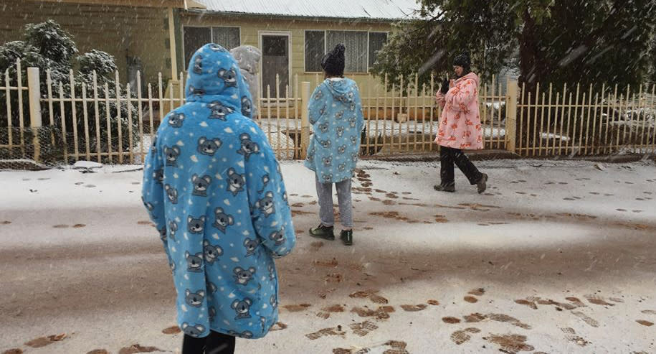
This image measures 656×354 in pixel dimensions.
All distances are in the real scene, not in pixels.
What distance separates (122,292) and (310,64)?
1436 centimetres

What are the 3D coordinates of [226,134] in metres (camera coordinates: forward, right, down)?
(2.13, -0.40, -0.16)

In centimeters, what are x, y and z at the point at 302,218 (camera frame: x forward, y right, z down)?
(617, -29, 47)

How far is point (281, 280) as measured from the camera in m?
4.23

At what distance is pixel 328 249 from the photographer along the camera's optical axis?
5.02m

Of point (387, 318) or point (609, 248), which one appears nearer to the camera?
point (387, 318)

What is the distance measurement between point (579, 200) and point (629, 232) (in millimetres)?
1753

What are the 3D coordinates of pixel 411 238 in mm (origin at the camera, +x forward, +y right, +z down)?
(5523, 840, 616)

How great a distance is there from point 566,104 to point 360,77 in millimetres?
7308

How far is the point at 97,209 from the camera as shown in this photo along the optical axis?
247 inches

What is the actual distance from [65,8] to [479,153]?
39.9 ft

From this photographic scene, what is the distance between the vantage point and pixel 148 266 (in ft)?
14.6

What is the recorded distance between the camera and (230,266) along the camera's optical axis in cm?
218

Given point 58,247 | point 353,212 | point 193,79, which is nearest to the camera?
point 193,79

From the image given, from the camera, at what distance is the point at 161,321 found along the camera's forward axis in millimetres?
3404

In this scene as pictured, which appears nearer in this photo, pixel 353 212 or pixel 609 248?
pixel 609 248

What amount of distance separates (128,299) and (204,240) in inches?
74.3

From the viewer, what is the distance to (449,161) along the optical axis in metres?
7.84

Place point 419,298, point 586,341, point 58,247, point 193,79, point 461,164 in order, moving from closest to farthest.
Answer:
point 193,79 → point 586,341 → point 419,298 → point 58,247 → point 461,164

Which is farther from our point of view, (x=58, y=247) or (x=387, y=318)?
(x=58, y=247)

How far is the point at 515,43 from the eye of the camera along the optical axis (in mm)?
12164

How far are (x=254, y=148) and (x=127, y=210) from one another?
4651mm

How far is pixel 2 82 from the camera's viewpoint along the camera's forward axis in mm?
8508
